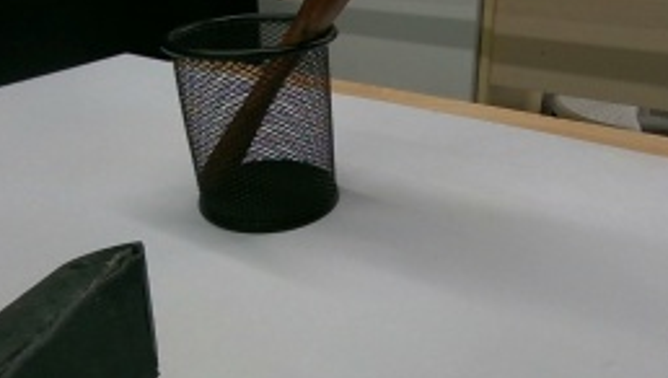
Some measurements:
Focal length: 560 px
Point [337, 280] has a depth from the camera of 26.3 centimeters.
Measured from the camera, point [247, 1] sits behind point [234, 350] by 133.3 centimeters.
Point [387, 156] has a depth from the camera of 38.9 centimeters.
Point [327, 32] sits 28.7 centimeters from the camera.
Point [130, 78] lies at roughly 59.0 centimeters from the camera.
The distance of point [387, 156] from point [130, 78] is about 32.7 centimeters.
